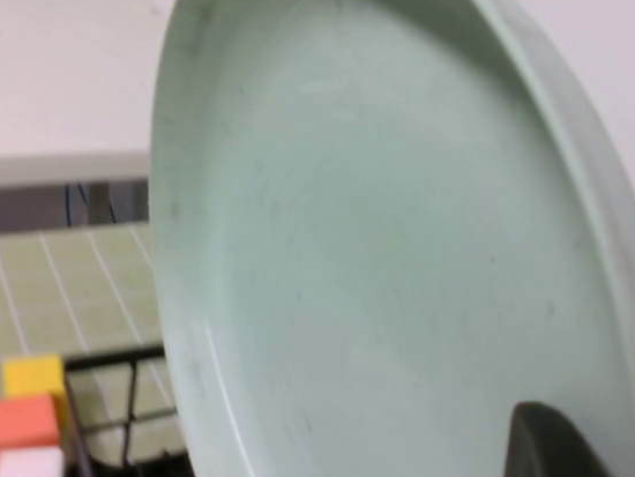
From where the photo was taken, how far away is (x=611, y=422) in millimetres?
110

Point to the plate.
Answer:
[382,276]

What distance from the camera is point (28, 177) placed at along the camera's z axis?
2.223ft

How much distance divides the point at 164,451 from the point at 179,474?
0.034m

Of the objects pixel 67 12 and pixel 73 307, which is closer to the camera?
pixel 73 307

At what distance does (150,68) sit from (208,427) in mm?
709

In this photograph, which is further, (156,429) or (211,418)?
(156,429)

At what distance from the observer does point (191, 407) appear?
0.829ft

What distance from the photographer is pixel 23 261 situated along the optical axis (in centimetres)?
56.7

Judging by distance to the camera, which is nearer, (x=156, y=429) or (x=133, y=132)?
(x=156, y=429)

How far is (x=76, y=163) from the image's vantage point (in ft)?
2.271

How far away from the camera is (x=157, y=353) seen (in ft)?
1.216

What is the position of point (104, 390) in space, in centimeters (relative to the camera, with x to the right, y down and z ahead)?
(-14.7, 10.5, 47.9)

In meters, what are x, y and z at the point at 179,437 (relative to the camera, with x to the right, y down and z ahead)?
(-0.092, 0.132, 0.461)

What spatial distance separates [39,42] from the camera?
0.899 m

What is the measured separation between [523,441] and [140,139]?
65.6cm

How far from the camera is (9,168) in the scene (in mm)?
664
